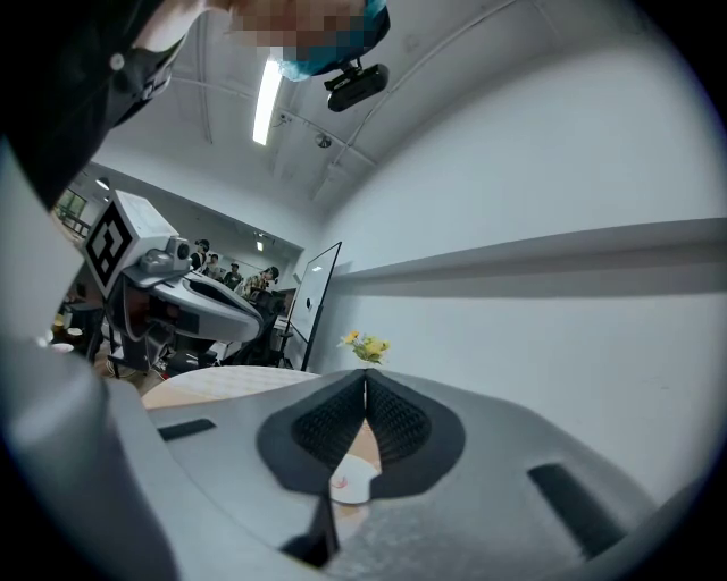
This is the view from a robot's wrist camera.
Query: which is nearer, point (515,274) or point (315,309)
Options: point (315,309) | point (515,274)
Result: point (515,274)
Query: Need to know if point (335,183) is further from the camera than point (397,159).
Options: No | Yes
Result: Yes
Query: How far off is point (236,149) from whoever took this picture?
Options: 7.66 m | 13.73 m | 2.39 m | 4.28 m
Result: 2.39 m
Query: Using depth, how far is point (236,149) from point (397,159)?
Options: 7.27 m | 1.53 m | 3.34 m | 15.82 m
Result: 3.34 m
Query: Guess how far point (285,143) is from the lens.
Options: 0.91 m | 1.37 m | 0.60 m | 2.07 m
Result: 2.07 m
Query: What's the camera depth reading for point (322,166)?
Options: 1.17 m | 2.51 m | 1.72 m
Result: 2.51 m
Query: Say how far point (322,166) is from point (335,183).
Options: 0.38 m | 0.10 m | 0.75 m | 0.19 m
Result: 0.38 m
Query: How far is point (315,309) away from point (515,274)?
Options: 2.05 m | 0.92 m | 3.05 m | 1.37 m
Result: 1.37 m
